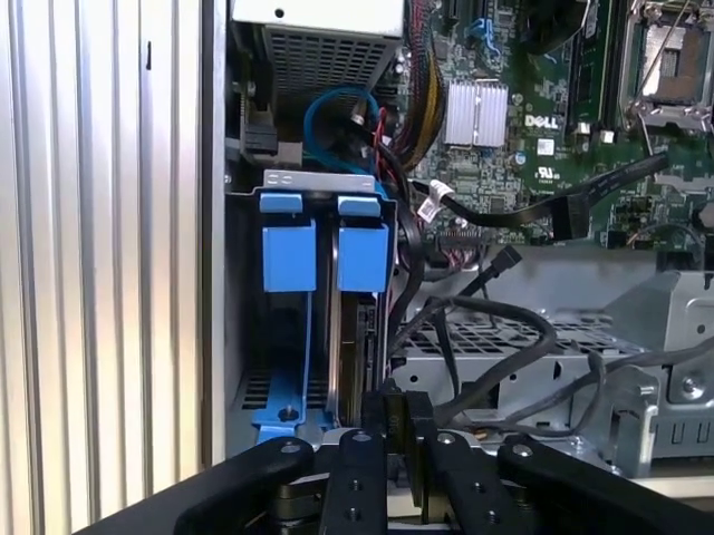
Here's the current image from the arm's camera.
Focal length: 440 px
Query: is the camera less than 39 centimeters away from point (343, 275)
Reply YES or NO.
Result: YES
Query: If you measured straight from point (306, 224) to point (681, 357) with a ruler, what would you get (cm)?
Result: 20.8
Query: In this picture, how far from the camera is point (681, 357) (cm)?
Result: 23.0
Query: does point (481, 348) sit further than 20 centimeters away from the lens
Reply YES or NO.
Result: YES
